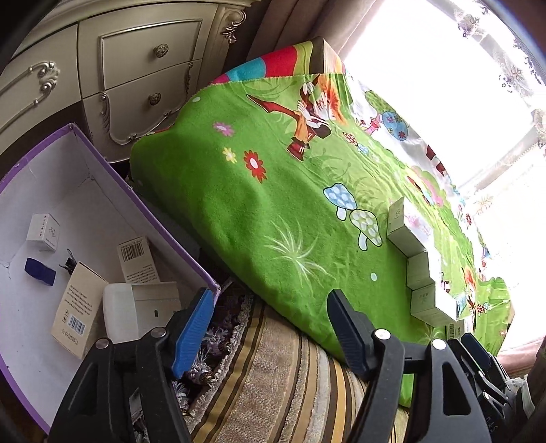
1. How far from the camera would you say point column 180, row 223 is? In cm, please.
18.8 centimeters.
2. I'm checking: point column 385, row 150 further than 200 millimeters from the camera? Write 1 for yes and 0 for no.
1
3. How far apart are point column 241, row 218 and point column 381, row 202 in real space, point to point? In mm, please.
225 millimeters.
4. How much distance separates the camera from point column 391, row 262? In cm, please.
23.9 centimeters.
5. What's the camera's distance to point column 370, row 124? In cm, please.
44.2 centimeters.
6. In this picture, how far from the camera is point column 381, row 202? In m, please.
0.287 meters.
